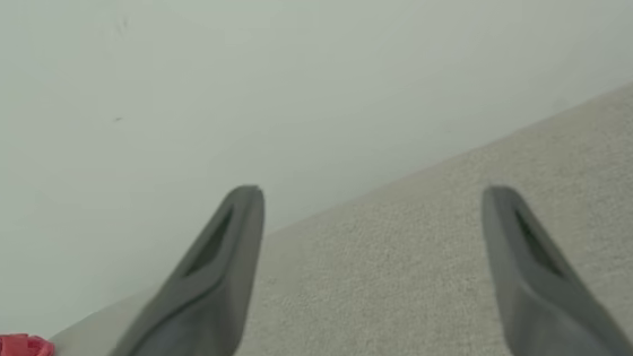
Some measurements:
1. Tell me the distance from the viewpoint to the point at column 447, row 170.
457 millimeters
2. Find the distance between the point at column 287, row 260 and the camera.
489 millimeters
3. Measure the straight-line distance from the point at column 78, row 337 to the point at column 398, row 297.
472 millimeters
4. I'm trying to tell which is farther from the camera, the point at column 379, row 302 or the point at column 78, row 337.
the point at column 78, row 337
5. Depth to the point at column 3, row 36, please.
738 millimeters
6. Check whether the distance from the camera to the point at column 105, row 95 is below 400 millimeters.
no
